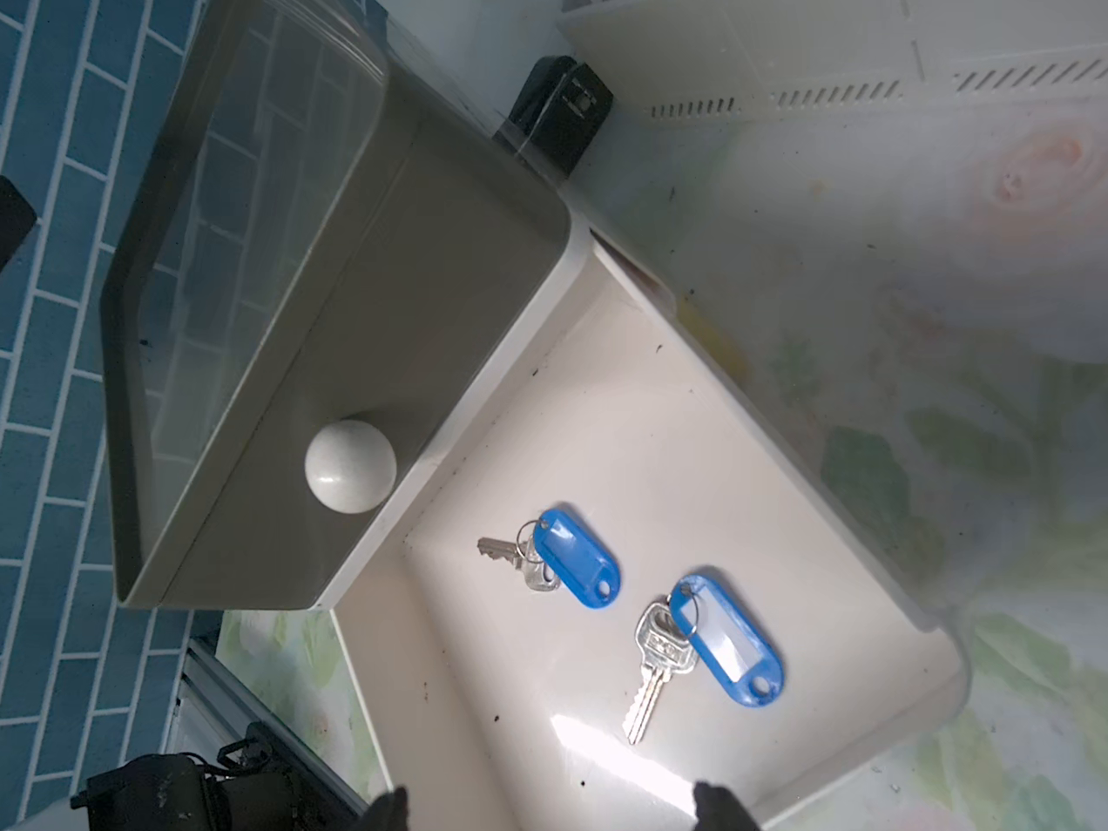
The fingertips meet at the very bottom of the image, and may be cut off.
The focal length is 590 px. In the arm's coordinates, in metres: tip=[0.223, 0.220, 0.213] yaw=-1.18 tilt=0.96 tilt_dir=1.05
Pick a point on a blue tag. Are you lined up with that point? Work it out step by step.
Blue tag: pixel (565, 544)
Going straight down, the gripper lands at: (811, 725)
Offset right in the picture ≈ -0.089 m
Offset up in the picture ≈ 0.062 m
Picture right, in the arm's axes = (cos(yaw), sin(yaw)) = (cos(-1.18), sin(-1.18)) = (0.381, -0.925)
Picture up, in the arm's axes = (-sin(yaw), cos(yaw)) = (0.925, 0.381)
Move = offset right · picture right + offset up · picture up = -0.089 · (0.381, -0.925) + 0.062 · (0.925, 0.381) = (0.023, 0.106) m
Goal = tip + move = (0.223, 0.220) + (0.023, 0.106) = (0.246, 0.326) m
Length of the move = √(0.023² + 0.106²) = 0.108 m
Lined up (within 0.02 m)? 0.108 ≥ 0.02, so no
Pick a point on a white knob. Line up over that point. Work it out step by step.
White knob: pixel (350, 454)
Going straight down, the gripper lands at: (811, 725)
Offset right in the picture ≈ -0.096 m
Offset up in the picture ≈ 0.079 m
Picture right, in the arm's axes = (cos(yaw), sin(yaw)) = (cos(-1.18), sin(-1.18)) = (0.381, -0.925)
Picture up, in the arm's axes = (-sin(yaw), cos(yaw)) = (0.925, 0.381)
Move = offset right · picture right + offset up · picture up = -0.096 · (0.381, -0.925) + 0.079 · (0.925, 0.381) = (0.036, 0.119) m
Goal = tip + move = (0.223, 0.220) + (0.036, 0.119) = (0.259, 0.339) m
Length of the move = √(0.036² + 0.119²) = 0.124 m
Already lined up (within 0.02 m)? 0.124 ≥ 0.02, so no
